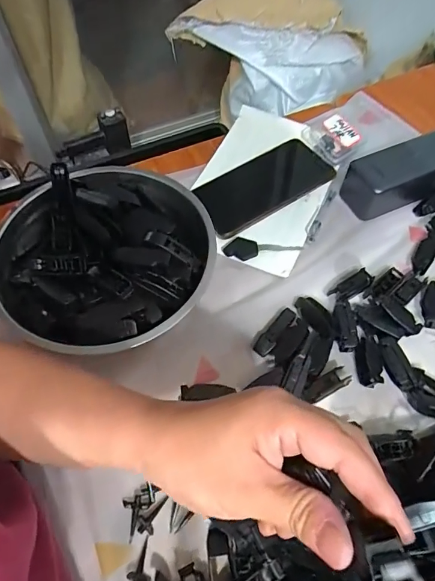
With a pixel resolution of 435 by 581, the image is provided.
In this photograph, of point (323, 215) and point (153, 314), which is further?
point (323, 215)

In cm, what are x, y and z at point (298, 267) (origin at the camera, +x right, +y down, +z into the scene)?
(8.4, -2.3, 42.0)

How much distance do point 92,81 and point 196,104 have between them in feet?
1.254

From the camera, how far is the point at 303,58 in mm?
965

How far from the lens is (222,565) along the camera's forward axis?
0.970ft

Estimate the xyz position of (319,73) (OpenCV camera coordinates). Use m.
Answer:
(0.245, -0.523, 0.976)

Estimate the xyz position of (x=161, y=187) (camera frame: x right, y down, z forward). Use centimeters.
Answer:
(-5.7, -10.5, 41.5)

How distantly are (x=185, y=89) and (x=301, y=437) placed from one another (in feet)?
4.504

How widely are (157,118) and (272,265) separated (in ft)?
3.960

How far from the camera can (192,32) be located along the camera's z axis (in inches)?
38.14

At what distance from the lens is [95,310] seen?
337 mm

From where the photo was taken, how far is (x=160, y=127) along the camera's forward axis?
4.105 feet

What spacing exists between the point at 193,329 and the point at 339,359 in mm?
141

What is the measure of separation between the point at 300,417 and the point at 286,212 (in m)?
0.310

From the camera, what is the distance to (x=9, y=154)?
137.0 cm

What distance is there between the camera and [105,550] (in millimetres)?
290

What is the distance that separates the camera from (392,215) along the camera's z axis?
0.460 m

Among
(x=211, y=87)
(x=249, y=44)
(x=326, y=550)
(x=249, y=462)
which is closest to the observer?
(x=326, y=550)

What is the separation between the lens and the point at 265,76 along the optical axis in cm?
97.7

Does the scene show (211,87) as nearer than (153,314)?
No

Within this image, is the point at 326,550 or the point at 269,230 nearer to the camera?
the point at 326,550

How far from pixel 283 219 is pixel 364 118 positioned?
22.1 centimetres

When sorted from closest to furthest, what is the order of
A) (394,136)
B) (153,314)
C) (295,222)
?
(153,314) < (295,222) < (394,136)
